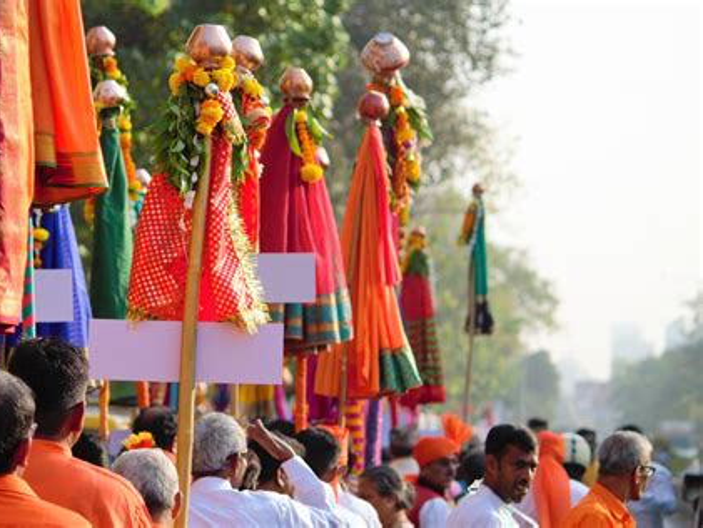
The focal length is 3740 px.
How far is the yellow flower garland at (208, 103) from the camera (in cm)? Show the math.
Edge pixels: (202, 65), (203, 135)
Real size ≈ 28.5 cm
Size in the image = √((203 − 202)² + (135 − 65)²) = 70 px
Distance = focal length × real size ÷ size in the image = 3740 × 28.5 ÷ 70 = 1522.7 cm
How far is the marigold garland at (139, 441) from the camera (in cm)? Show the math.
Edge pixels: (123, 443), (155, 440)
Real size ≈ 14.3 cm
Size in the image = √((155 − 123)² + (443 − 440)²) = 32 px
Distance = focal length × real size ÷ size in the image = 3740 × 14.3 ÷ 32 = 1671.3 cm
